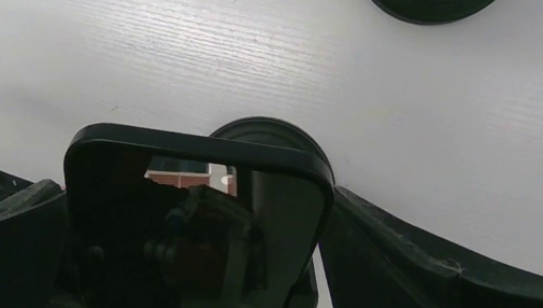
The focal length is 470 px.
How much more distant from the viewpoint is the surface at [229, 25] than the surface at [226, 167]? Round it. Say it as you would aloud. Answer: Twenty-three centimetres.
